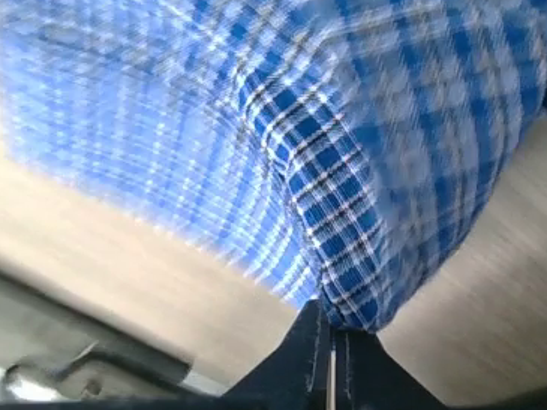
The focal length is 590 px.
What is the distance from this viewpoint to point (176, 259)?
0.209 meters

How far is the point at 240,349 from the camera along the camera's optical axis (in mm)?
256

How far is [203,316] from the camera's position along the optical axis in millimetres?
240

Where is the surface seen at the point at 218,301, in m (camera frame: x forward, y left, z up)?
(0.226, 0.021, -0.037)

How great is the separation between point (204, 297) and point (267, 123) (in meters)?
0.128

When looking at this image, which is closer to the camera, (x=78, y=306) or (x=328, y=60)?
(x=328, y=60)

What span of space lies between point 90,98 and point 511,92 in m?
0.095

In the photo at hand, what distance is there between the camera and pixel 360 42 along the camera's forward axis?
0.095 metres

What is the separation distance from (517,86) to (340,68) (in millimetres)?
30

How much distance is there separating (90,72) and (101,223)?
7.6 cm

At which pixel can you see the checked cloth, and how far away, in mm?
(390,109), 98 mm

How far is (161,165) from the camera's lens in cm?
15.6

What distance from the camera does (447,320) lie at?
194mm

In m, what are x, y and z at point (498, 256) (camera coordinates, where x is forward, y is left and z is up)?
(0.160, -0.064, -0.015)

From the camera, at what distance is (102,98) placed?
0.143m

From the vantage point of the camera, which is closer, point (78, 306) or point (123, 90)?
point (123, 90)

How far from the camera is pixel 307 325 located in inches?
4.72

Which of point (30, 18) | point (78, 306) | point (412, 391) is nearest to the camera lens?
point (412, 391)
